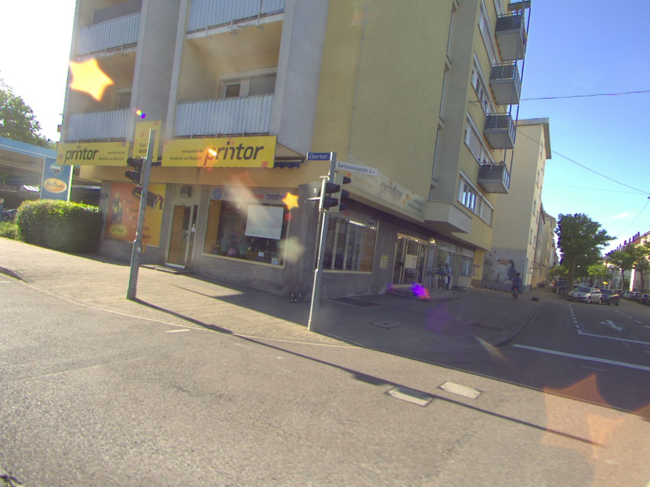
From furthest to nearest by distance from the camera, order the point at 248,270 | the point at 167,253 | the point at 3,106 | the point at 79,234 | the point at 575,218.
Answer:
the point at 3,106
the point at 575,218
the point at 79,234
the point at 167,253
the point at 248,270

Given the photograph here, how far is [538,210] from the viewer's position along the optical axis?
4408 centimetres

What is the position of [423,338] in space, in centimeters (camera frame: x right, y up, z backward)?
(226, -208, -899)

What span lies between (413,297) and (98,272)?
11.2 m

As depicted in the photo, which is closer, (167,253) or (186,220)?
(167,253)

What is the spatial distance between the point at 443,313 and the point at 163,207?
34.2 feet

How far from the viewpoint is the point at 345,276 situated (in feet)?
44.4

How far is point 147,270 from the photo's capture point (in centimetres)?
1311

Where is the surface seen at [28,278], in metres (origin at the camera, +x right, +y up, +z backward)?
(-6.91, -0.79, -9.58)

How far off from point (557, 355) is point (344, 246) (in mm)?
7238

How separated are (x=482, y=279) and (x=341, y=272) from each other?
95.4 ft

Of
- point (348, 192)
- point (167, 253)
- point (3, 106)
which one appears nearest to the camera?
point (348, 192)

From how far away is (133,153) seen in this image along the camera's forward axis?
41.6ft

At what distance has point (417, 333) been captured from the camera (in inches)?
370

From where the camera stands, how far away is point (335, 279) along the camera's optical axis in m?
12.9

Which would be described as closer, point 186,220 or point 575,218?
point 186,220

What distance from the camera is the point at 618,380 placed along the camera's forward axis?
701cm

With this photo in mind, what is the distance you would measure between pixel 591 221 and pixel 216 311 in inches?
2156

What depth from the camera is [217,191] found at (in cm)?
1312

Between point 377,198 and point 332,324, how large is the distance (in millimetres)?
4838

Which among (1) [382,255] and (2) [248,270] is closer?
(2) [248,270]

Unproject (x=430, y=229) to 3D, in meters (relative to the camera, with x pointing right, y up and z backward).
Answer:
(5.45, 0.68, -20.64)

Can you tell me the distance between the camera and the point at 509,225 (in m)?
37.3
